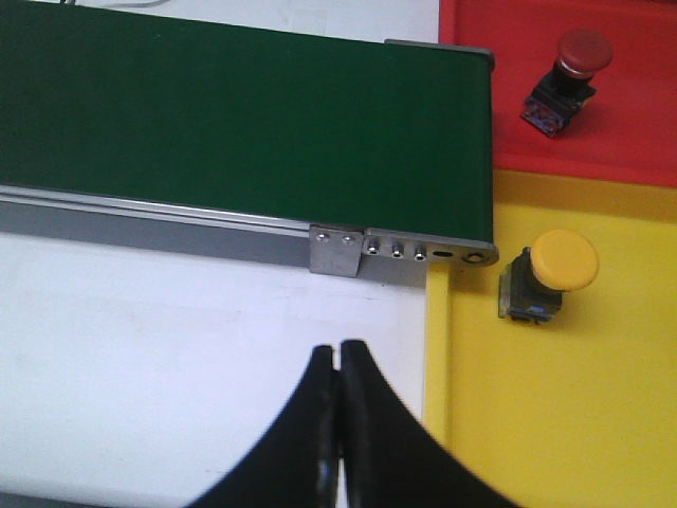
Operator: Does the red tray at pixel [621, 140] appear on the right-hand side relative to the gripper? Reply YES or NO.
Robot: YES
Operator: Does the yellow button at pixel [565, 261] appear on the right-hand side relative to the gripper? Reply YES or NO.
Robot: YES
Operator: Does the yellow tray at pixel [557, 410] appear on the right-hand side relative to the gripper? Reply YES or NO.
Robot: YES
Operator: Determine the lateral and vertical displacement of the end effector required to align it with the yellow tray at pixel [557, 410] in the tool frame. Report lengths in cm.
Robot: right 13.7, down 14.5
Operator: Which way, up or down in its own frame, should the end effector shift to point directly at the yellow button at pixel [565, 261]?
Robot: down
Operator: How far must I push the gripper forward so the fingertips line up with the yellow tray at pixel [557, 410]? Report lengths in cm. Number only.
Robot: 17.7
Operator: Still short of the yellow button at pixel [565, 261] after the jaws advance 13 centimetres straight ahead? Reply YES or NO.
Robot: YES
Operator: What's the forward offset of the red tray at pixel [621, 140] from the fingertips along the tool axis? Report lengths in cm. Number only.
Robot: 33.4
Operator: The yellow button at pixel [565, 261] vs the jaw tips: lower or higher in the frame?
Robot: higher
